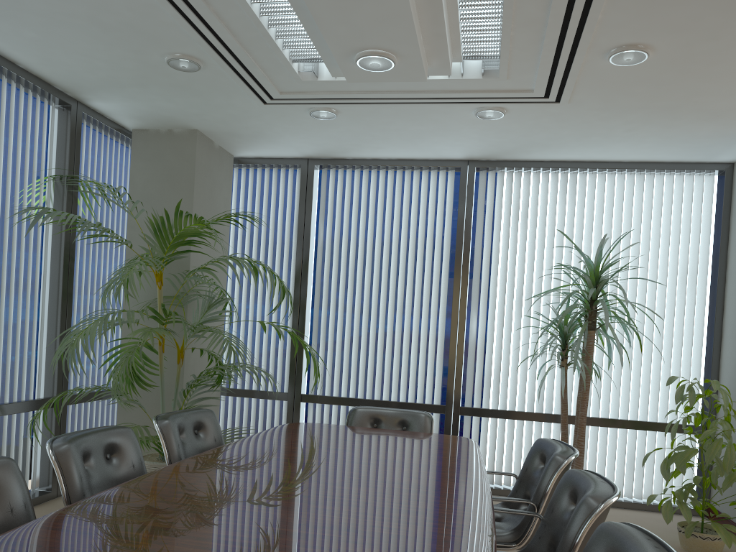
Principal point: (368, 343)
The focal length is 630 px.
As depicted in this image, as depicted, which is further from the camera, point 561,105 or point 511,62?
point 561,105

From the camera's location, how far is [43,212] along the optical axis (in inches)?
157

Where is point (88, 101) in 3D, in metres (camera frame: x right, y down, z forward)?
(-2.13, -1.84, 4.83)

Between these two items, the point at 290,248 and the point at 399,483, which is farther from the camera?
the point at 290,248

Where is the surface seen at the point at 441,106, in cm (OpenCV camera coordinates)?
(52, -166, 445)

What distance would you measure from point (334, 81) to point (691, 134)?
8.92 ft

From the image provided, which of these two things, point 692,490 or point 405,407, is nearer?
point 692,490

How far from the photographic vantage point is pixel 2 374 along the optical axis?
444 cm

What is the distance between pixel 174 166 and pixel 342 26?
9.33 feet

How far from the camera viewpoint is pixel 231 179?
6.13 meters

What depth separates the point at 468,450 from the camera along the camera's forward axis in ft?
12.4

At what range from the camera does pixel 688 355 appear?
557cm

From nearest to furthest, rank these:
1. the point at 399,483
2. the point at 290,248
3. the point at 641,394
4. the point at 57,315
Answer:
the point at 399,483 < the point at 57,315 < the point at 641,394 < the point at 290,248

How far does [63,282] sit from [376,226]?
2.79 metres

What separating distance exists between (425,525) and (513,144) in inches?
154

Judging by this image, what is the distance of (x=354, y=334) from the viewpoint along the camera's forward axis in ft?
20.1

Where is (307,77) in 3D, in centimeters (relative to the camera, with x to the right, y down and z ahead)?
(-39, -173, 413)

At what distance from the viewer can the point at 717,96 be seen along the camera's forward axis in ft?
13.2

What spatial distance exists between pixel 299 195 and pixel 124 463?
367 cm

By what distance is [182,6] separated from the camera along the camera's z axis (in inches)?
128

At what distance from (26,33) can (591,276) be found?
4.02 metres

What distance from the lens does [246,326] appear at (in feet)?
20.8

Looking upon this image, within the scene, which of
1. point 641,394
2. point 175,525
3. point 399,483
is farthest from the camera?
point 641,394
